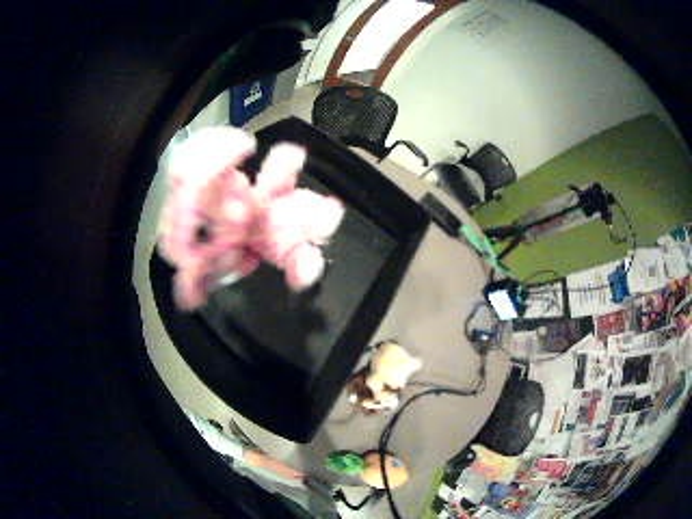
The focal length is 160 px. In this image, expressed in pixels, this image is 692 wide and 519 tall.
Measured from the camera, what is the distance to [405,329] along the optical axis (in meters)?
0.346

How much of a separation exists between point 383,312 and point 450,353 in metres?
0.302

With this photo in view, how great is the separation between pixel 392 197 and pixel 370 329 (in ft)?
0.798

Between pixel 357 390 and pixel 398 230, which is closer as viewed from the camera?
pixel 357 390

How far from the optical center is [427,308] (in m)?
0.386

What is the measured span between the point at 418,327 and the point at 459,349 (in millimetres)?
156

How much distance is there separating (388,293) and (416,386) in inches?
10.30

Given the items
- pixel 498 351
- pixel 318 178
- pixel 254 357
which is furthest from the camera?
pixel 498 351

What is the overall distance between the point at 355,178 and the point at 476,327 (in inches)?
20.24

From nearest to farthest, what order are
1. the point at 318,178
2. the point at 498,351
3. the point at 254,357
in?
the point at 254,357 → the point at 318,178 → the point at 498,351

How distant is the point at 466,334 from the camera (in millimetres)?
412

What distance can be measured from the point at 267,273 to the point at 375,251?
22.3cm

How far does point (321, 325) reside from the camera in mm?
271

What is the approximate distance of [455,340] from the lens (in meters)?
0.395

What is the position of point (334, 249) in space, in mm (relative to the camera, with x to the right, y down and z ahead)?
(-108, -31, 324)

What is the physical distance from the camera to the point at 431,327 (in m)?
0.375

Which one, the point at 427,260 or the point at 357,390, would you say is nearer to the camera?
the point at 357,390

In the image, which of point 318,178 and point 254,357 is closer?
point 254,357

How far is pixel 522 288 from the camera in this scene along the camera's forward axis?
0.427m

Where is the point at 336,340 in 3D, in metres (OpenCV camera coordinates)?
(-0.092, 0.137, 0.273)

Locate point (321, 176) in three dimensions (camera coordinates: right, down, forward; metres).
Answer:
(-0.148, -0.200, 0.323)

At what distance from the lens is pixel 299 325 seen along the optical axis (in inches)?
10.05

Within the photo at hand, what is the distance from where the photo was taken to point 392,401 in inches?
8.52
